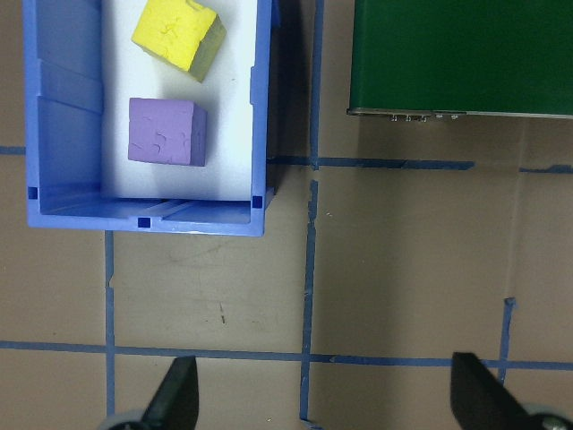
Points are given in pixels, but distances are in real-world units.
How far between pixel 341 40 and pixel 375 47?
3.14 inches

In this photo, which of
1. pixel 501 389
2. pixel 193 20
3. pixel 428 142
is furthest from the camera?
pixel 428 142

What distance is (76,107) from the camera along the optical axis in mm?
398

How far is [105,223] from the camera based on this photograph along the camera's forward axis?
35.0 cm

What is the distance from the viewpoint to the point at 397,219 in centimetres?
48.3

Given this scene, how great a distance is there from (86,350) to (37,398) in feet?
0.31

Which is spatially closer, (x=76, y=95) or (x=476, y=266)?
(x=76, y=95)

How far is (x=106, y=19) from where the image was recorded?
433mm

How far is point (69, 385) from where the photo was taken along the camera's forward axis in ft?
1.71

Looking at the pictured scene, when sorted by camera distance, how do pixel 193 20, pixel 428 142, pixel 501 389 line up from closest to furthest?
pixel 501 389 < pixel 193 20 < pixel 428 142

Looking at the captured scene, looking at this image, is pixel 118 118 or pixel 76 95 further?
pixel 118 118

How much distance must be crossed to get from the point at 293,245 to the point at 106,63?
11.21 inches

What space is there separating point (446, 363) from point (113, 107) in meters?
0.48

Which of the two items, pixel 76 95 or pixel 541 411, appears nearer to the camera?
pixel 76 95

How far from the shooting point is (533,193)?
1.558 ft

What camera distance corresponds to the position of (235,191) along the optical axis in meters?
0.45

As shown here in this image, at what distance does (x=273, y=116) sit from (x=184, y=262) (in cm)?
20.3

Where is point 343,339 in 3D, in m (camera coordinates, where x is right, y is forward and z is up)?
(0.065, 0.503, -0.151)

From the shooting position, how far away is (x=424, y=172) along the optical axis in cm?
47.5

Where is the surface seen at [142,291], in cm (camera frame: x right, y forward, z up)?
(-17.9, 50.3, -9.2)

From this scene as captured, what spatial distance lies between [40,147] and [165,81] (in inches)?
5.75

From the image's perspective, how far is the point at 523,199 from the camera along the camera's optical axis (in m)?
0.48

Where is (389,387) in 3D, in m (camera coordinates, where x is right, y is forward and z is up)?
(0.122, 0.509, -0.211)
